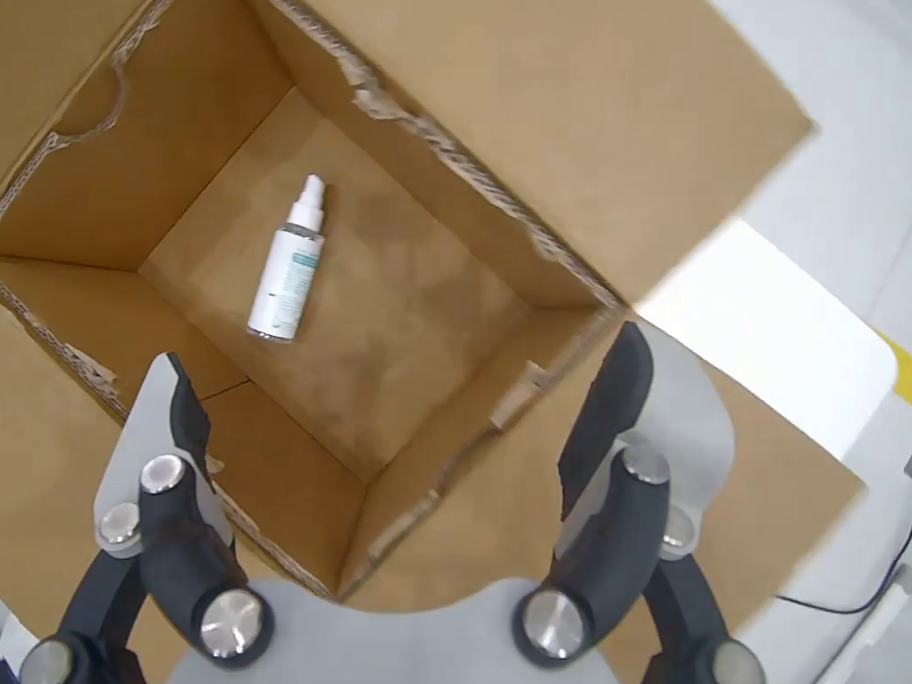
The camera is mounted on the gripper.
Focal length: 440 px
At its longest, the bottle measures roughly 14.3 cm.
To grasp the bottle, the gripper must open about 3.9 cm.
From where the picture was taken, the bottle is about 35.6 cm away.
